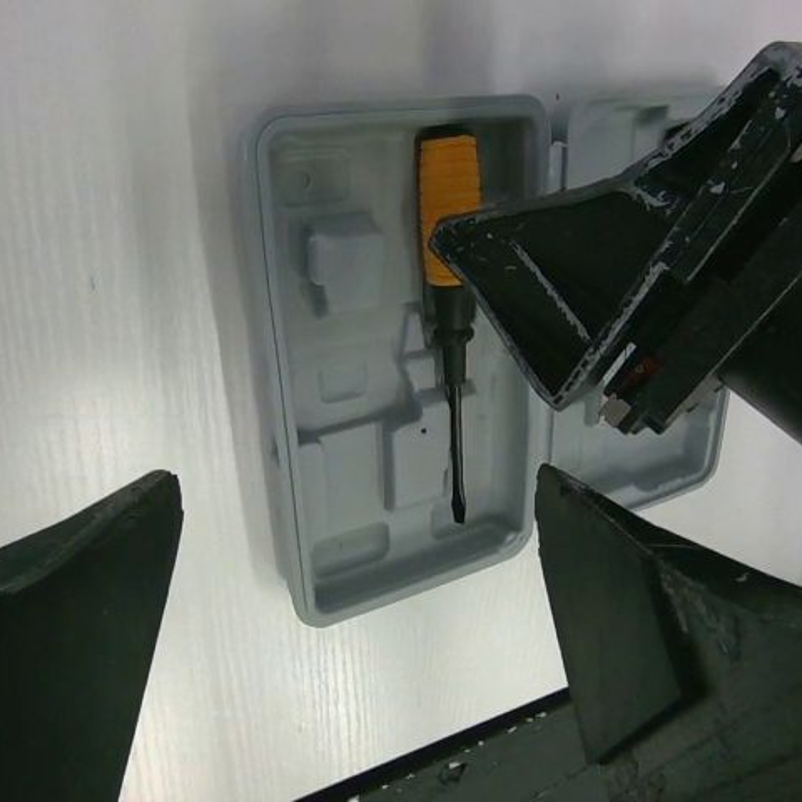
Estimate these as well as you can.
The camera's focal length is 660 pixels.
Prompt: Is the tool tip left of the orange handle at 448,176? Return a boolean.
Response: True

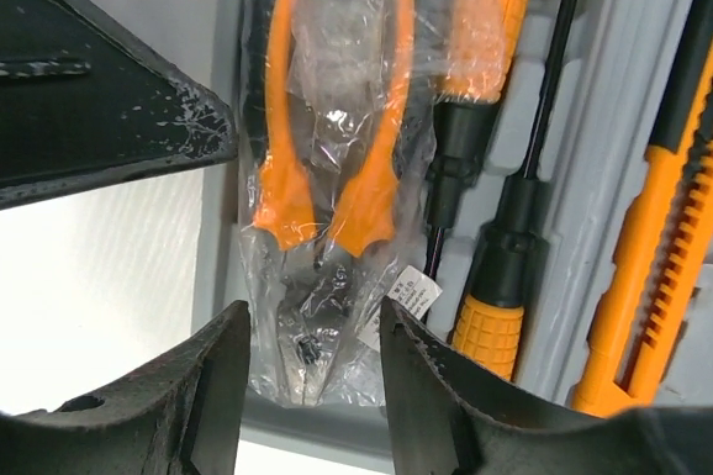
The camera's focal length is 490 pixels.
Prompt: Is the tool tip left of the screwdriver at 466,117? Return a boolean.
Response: True

